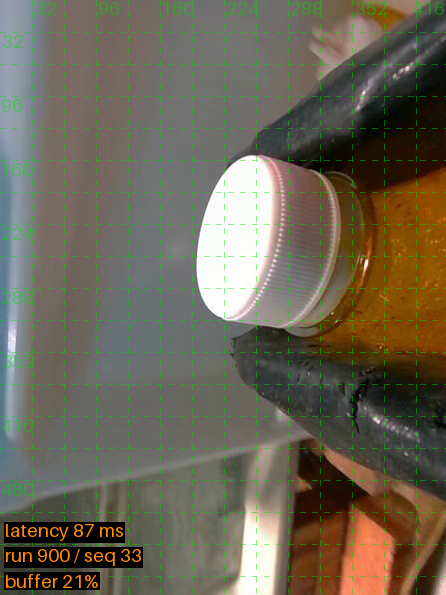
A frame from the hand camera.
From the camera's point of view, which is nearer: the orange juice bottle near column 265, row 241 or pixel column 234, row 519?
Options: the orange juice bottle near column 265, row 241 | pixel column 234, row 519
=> the orange juice bottle near column 265, row 241
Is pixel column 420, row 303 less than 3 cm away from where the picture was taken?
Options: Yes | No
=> No
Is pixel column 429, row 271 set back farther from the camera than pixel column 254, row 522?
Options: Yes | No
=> No
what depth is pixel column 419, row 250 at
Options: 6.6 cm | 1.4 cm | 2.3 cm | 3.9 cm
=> 6.6 cm
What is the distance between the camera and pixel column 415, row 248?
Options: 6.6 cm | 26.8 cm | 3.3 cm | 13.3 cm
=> 6.6 cm
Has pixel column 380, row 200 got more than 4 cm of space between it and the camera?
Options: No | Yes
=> Yes
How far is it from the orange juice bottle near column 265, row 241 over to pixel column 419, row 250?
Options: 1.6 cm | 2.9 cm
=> 2.9 cm
